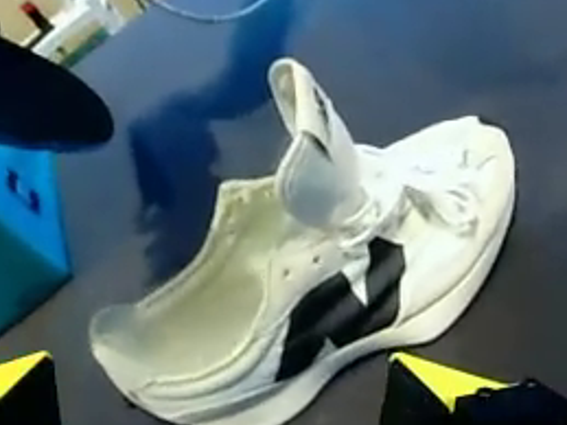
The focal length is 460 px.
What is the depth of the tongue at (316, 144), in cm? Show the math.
True span ~ 6.8 cm
Endpoints: (313, 80), (322, 226)
Apparent span = sqrt((322 - 313)**2 + (226 - 80)**2) = 146 px
Distance from the camera = focal length * true span / apparent span = 460 * 6.8 / 146 = 21.4 cm
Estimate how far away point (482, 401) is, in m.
0.07
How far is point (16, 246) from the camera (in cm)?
43.5
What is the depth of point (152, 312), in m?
0.26
